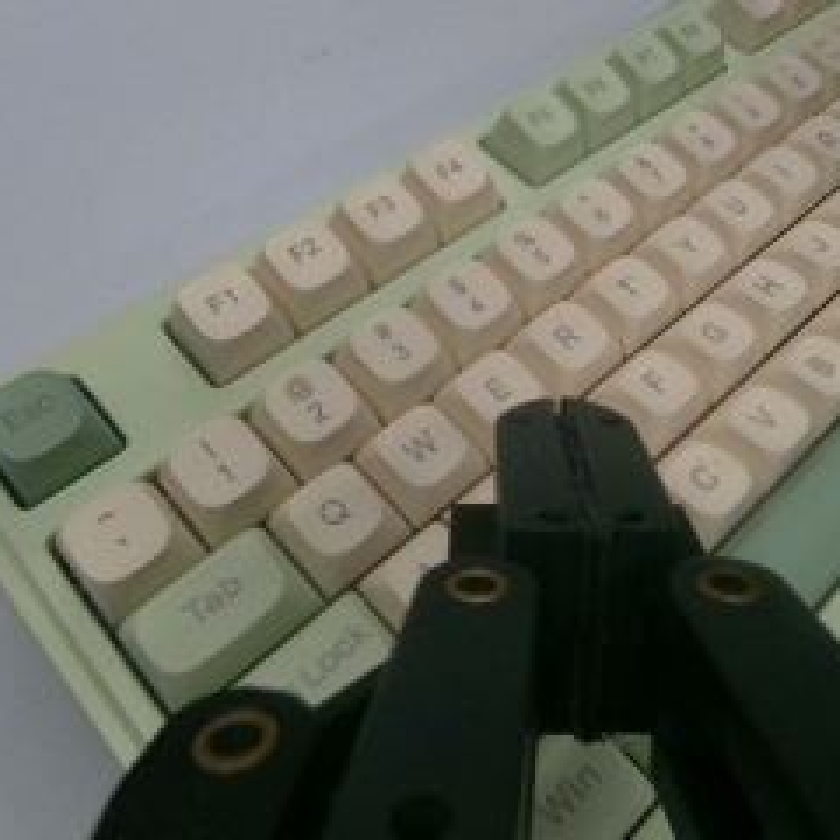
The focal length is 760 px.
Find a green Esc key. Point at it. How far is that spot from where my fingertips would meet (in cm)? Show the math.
Where the fingertips would meet: at (541, 471), depth ≈ 11.4 cm
Green Esc key: at (47, 432), depth ≈ 12.6 cm
Forward = object depth - fingertip depth = 12.6 - 11.4 = 1.2 cm
Right of the fingertips ≈ -8.1 cm
Down from the fingertips ≈ -0.6 cm
Distance = √(forward² + right² + down²) = √(1.2² + (-8.1)² + (-0.6)²) = 8.2 cm
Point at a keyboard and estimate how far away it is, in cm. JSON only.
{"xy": [736, 239], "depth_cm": 16.9}
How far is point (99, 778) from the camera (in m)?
0.132
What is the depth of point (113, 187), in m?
0.214
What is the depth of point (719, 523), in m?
0.131
